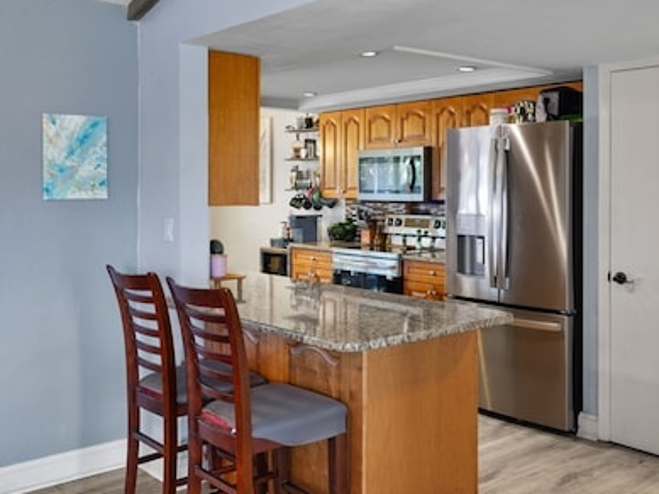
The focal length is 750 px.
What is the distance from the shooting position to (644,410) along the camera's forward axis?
3985 millimetres

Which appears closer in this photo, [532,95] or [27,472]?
[27,472]

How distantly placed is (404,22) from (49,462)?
2.63 meters

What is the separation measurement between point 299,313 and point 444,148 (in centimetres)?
263

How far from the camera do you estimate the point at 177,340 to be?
373 centimetres

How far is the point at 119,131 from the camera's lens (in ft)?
12.4

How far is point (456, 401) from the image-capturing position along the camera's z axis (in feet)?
10.2

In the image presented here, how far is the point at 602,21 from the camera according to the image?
3.01 meters

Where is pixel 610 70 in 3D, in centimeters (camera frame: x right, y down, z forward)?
(154, -97, 398)

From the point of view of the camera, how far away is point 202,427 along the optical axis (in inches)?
110

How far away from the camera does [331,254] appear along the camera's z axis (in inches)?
250

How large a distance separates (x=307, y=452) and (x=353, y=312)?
0.59m

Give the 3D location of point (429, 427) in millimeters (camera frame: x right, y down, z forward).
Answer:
(399, 713, 3006)

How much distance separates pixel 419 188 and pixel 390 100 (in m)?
0.74

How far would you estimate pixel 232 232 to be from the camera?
737 centimetres

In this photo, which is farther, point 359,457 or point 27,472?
point 27,472

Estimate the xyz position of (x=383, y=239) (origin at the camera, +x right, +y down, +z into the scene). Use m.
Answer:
(0.46, -0.07, 6.33)

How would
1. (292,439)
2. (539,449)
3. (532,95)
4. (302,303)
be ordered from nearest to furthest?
(292,439)
(302,303)
(539,449)
(532,95)

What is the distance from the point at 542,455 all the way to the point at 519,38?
7.09 ft

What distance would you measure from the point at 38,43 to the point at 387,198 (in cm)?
306

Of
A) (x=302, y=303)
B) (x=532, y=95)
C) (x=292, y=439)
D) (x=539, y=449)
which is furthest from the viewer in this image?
(x=532, y=95)

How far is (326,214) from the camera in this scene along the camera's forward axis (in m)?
7.18
